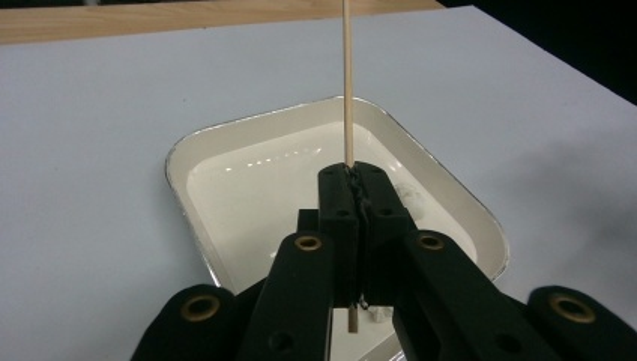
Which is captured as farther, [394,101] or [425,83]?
[425,83]

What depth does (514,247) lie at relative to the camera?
0.654 ft

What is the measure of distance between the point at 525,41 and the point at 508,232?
13.57 inches

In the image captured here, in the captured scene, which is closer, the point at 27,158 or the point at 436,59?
the point at 27,158

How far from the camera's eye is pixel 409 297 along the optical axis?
7.0 cm

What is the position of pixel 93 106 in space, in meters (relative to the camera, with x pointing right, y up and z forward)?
(-0.142, 0.047, 0.205)

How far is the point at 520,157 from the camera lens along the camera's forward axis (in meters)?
0.26

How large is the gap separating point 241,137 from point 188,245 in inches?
2.87

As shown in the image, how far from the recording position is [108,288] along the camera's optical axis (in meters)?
0.14

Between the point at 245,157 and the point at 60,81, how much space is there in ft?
0.45

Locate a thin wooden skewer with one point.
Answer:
(347, 83)

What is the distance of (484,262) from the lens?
178mm

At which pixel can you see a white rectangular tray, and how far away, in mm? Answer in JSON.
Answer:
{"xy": [224, 143], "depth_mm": 194}

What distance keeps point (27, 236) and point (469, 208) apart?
0.23 meters

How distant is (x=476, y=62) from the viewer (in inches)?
14.03

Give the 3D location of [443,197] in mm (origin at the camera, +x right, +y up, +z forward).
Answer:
(79, -11, 202)

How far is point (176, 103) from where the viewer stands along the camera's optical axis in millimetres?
221

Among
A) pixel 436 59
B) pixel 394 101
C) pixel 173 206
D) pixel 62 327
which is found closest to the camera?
pixel 62 327

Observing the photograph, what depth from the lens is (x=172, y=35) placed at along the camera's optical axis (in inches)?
10.67
